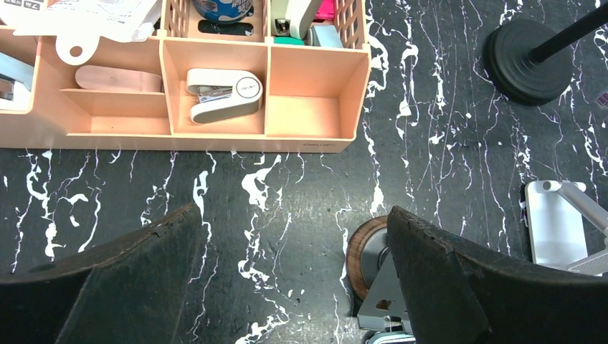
> Which way, right or left, should the robot turn its wrist to bring the round stand at <533, 82> to the middle of the picture?
right
> To slide the round stand at <533, 82> to the horizontal centre of the photo, which way should it move, left or right?
left
